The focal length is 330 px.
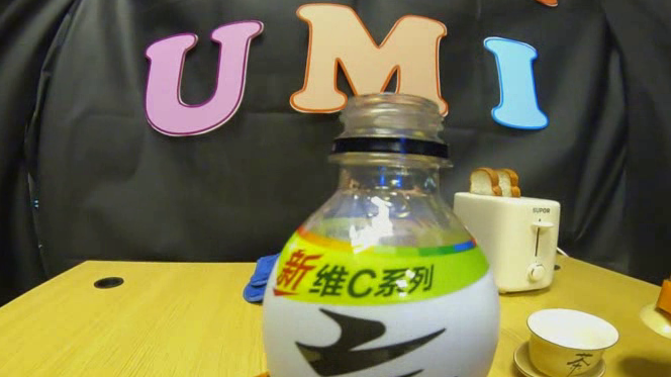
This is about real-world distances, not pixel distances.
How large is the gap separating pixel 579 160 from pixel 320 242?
1007 millimetres

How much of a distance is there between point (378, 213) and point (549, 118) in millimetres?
949

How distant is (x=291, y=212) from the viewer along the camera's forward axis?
2.567 feet

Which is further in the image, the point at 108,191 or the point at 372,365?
the point at 108,191

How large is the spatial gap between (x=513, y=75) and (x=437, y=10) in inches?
11.92

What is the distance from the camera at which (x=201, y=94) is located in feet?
2.492

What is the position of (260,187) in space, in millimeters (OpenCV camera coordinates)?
(-183, -6, 774)

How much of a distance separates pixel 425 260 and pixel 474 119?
2.712 ft

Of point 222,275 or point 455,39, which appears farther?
point 455,39

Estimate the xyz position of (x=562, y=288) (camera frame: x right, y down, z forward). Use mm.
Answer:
(389, 181, 431)

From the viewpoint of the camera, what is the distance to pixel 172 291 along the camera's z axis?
0.445m

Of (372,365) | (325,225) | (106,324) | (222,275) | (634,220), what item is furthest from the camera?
(634,220)

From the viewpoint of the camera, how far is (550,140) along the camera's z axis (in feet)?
2.530

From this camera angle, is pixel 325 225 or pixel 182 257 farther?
pixel 182 257

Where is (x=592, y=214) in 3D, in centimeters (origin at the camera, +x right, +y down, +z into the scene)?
(77.9, 5.6, 76.0)

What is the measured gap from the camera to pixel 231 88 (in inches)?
29.70

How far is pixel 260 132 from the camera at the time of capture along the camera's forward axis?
0.763m

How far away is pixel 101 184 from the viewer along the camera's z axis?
28.75 inches

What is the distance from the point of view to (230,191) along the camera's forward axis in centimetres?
77.2

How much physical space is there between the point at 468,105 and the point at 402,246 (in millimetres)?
831

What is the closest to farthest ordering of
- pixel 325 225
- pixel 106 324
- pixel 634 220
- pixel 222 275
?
1. pixel 325 225
2. pixel 106 324
3. pixel 222 275
4. pixel 634 220

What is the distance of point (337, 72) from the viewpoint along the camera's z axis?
75.6 cm

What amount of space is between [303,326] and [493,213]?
52.4 cm
